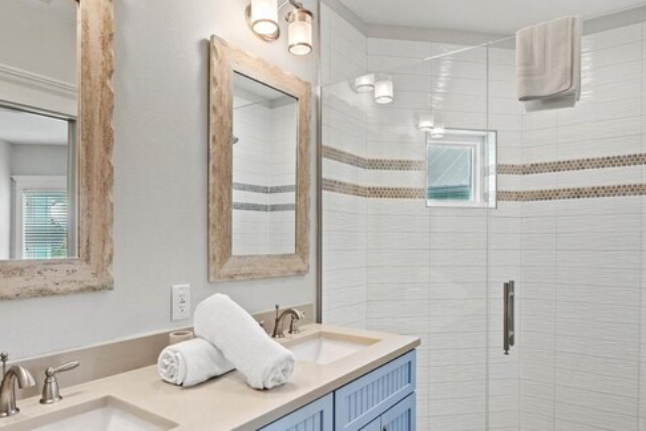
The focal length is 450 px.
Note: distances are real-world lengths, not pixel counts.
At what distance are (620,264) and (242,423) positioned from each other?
205 cm

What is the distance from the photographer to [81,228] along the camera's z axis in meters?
1.21

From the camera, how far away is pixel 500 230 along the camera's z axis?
2417 mm

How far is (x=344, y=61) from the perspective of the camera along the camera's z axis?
2634 millimetres

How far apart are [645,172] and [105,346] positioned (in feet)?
7.83

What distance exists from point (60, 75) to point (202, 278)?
0.79m

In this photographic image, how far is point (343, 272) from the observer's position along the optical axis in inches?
94.4

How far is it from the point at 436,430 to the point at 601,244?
1289 millimetres

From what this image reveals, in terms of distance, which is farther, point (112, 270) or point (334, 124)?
point (334, 124)

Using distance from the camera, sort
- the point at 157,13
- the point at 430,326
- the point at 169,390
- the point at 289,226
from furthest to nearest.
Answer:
the point at 430,326 → the point at 289,226 → the point at 157,13 → the point at 169,390

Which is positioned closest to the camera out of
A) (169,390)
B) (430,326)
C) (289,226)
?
(169,390)

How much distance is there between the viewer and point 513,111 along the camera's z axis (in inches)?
93.2

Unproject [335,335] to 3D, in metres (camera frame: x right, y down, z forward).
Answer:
(0.05, 0.53, 1.96)

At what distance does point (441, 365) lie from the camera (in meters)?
2.46

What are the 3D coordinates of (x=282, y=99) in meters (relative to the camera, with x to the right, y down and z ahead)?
(-0.19, -0.53, 2.08)

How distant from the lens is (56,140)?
46.3 inches

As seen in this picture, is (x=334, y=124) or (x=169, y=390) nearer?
(x=169, y=390)

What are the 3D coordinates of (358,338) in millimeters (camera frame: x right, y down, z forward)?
(145, 517, 1873)

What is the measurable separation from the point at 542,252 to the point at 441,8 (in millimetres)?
1518

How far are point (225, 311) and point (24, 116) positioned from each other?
2.46 feet

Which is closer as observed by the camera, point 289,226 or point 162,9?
point 162,9

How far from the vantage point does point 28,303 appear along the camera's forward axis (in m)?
1.10

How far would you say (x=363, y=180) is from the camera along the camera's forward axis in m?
2.51
